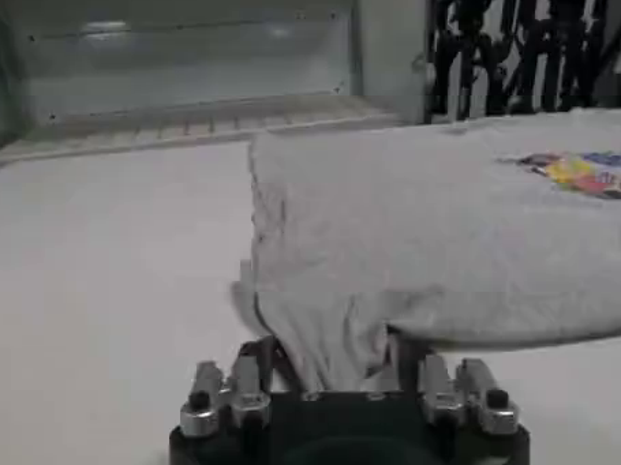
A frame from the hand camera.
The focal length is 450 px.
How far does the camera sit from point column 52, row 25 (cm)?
113.6 cm.

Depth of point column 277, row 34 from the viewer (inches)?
Depth: 49.8 in.

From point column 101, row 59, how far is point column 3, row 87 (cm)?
~24.6 cm

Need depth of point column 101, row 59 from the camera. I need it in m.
Looks like 1.195 m.

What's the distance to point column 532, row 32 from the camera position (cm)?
Its depth is about 114.8 cm.

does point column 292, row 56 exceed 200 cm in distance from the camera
no

